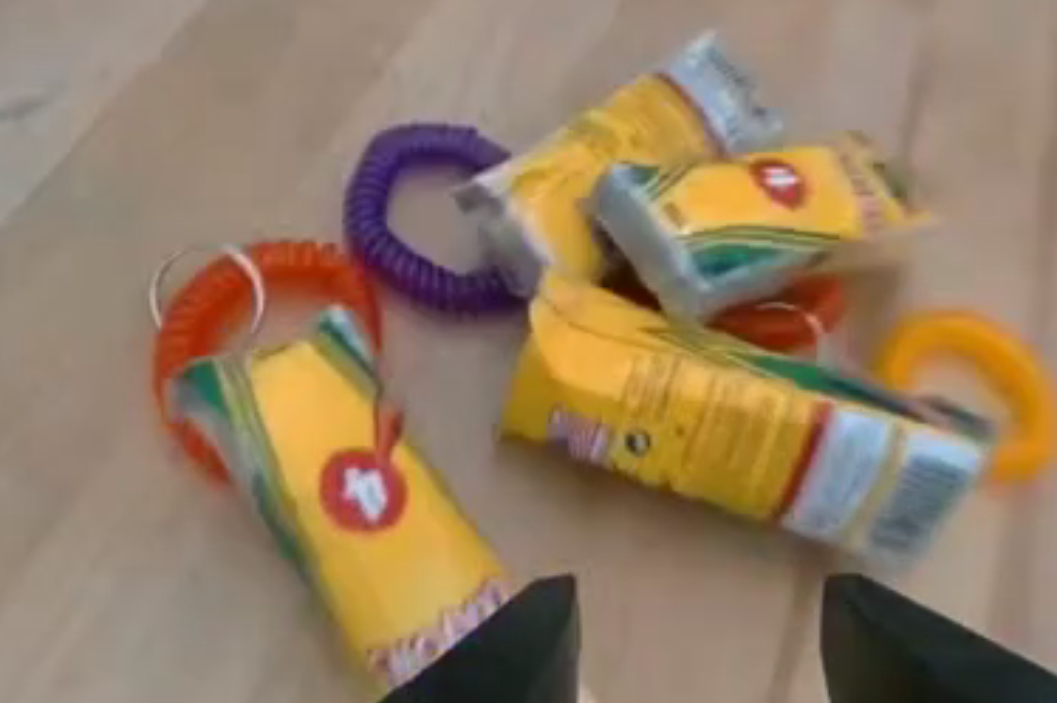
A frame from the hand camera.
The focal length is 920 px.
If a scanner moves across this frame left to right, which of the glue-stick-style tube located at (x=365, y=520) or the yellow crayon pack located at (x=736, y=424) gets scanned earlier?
the glue-stick-style tube
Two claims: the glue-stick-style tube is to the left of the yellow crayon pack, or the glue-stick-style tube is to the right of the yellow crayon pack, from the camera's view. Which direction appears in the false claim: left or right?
right
